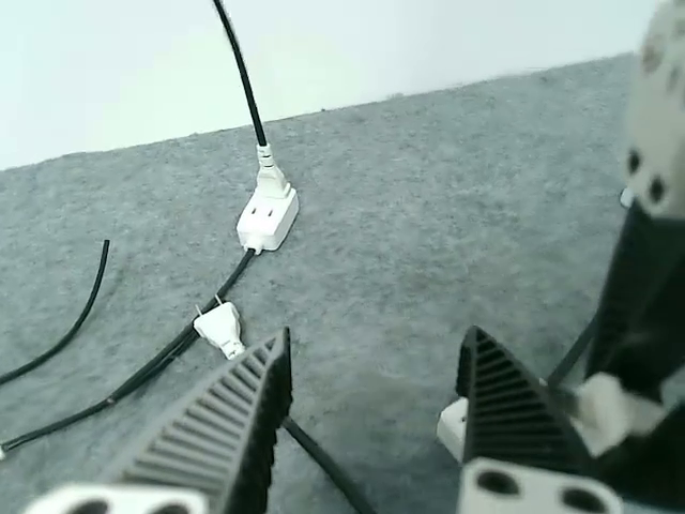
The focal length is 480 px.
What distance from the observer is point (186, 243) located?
13.11 inches

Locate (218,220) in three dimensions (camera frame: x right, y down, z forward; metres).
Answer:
(-0.089, -0.028, 0.351)

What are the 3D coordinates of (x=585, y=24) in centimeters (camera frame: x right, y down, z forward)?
(24.9, -23.9, 49.3)

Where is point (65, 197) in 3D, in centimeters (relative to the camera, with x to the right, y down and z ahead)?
(-21.3, -4.8, 37.7)

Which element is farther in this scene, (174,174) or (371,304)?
(174,174)

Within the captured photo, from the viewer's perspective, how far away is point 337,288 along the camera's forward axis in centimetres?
29.7

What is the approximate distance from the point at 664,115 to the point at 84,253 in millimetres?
334

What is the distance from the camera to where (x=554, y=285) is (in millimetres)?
294

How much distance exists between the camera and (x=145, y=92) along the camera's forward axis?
0.41 metres

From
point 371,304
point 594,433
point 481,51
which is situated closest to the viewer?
point 594,433

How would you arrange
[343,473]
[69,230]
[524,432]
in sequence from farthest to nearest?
[69,230] → [343,473] → [524,432]

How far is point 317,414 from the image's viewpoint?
236mm

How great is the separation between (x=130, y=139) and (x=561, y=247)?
0.36m

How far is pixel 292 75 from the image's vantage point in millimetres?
438

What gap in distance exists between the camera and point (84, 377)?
25.8 cm

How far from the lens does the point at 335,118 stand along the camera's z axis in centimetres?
45.6

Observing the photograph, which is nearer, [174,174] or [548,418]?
[548,418]

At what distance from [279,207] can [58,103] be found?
0.718 ft

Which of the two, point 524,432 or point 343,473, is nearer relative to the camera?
point 524,432

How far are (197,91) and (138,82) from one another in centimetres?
4.7

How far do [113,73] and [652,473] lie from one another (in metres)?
0.43

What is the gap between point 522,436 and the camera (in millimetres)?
85

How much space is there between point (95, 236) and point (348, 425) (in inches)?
9.00
